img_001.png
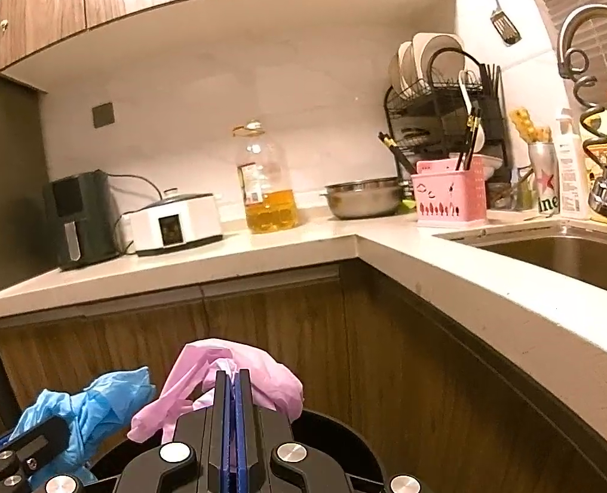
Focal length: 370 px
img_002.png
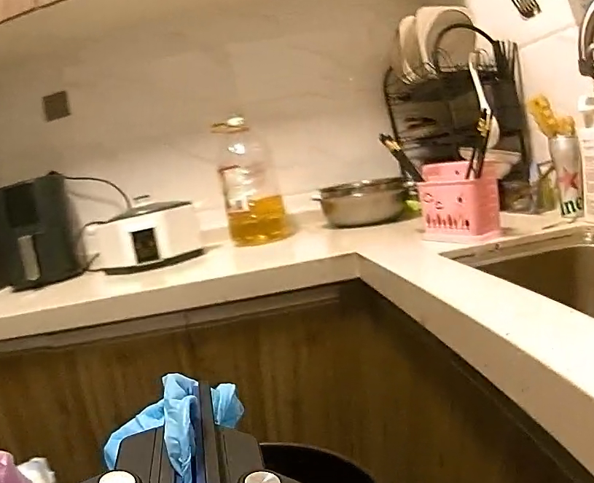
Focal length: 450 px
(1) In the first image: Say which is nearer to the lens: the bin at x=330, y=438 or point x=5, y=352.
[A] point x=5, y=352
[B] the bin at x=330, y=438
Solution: B
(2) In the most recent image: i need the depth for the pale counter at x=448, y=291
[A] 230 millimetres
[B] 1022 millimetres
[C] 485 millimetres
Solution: C
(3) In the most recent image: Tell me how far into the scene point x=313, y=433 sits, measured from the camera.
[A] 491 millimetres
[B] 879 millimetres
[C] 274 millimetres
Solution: B
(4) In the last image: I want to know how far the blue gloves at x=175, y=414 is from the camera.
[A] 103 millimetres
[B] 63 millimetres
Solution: A
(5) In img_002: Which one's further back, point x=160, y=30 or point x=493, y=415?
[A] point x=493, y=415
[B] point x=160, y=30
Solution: B
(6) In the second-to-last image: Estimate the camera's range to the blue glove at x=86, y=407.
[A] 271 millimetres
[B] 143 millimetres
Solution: B
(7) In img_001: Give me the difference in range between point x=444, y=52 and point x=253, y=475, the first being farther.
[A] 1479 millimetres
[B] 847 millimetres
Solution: B
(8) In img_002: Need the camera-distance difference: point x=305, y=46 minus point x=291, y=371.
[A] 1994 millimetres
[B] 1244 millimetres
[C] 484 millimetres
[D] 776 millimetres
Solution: C
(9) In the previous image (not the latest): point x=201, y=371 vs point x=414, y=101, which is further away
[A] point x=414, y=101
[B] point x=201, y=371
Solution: A
